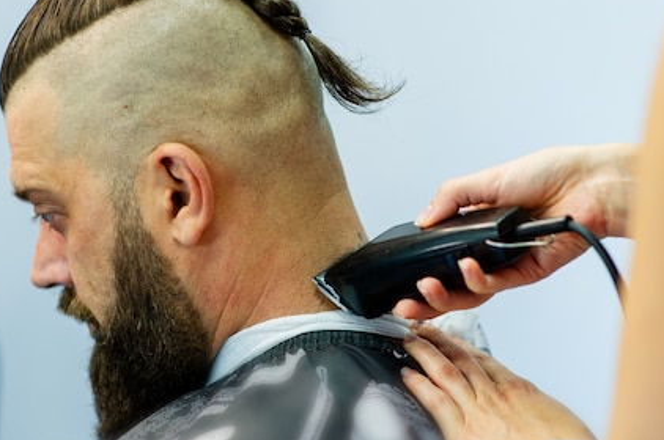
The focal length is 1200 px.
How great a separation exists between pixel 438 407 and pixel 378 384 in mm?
59

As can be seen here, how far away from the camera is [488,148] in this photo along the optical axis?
1627 millimetres

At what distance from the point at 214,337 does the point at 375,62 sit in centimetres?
65

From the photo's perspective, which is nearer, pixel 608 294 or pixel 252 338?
pixel 252 338

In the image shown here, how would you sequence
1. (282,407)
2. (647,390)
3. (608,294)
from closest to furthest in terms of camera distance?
(647,390) < (282,407) < (608,294)

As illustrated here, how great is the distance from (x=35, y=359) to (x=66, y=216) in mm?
1165

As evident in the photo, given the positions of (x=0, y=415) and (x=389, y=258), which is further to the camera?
(x=0, y=415)

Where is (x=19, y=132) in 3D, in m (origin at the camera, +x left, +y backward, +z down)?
(0.32, -1.25, -0.09)

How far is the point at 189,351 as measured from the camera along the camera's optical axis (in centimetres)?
121

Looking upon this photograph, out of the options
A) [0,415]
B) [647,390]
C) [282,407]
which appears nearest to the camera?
[647,390]

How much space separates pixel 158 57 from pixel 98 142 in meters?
0.10

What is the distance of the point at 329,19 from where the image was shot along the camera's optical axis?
1.78 m

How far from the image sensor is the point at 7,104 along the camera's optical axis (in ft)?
4.22

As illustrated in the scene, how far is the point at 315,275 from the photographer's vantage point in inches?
45.7

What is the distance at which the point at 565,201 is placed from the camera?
3.75 feet

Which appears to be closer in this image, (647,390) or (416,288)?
(647,390)

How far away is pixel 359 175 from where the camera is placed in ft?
5.85

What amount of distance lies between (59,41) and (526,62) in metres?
0.63

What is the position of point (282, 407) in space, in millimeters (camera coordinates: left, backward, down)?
(42, -1021, 161)

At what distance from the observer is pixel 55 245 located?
4.17 ft

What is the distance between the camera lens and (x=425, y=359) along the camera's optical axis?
1.09 metres

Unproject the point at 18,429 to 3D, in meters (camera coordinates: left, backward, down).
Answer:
(0.62, -2.38, 0.42)

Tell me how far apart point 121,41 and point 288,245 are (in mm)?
260
